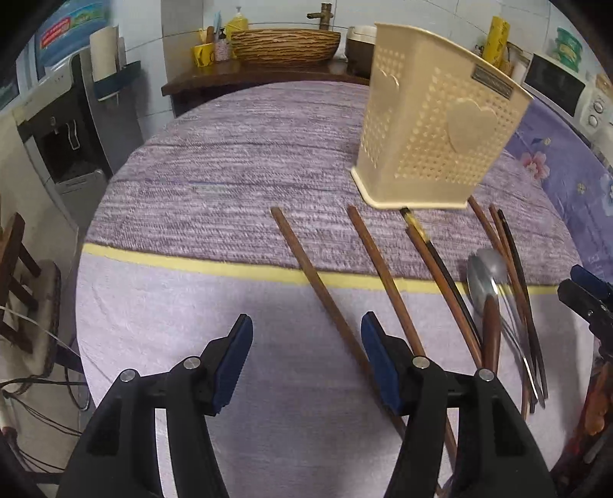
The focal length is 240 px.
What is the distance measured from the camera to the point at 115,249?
0.15m

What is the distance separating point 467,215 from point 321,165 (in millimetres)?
171

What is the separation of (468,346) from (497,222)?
6.72 inches

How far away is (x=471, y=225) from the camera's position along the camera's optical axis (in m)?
0.20

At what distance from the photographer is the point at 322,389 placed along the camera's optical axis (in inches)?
4.64

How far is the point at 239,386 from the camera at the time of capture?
115 mm

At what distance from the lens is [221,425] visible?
3.94 inches

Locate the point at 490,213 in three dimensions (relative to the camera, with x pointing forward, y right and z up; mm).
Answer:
(224, 228, 55)

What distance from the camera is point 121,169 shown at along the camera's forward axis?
218 millimetres

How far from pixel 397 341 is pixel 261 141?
254 millimetres

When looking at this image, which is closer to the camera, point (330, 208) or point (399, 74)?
point (399, 74)

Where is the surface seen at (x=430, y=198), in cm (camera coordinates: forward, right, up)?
(20.1, 12.0, 5.7)

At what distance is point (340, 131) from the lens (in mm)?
282

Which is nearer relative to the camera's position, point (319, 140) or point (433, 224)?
point (433, 224)

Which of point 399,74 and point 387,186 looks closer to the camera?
point 399,74

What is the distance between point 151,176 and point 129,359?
19.1 centimetres

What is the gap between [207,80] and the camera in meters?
0.52
